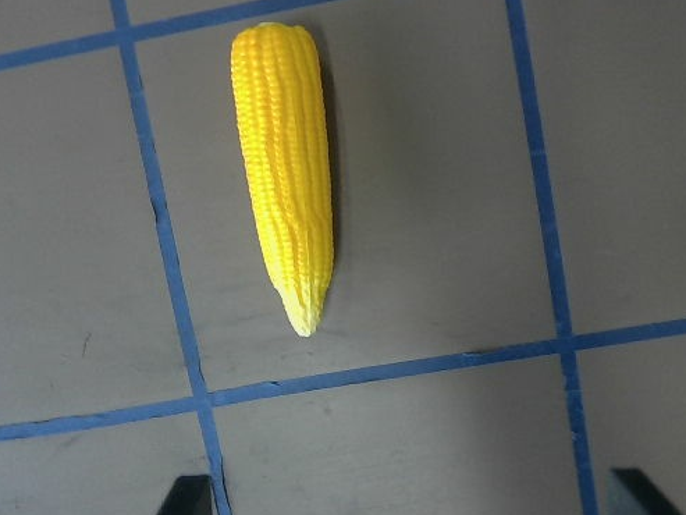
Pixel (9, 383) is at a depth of 44.1 cm.
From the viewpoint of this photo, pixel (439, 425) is 41.9 cm away.
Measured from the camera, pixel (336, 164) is 40.5 cm away.
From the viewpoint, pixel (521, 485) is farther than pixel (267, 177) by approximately 5.5 cm.
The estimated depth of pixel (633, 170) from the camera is 38.9 cm.
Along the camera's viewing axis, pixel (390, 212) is 40.6 cm out.
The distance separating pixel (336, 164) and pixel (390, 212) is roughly 4.5 cm.
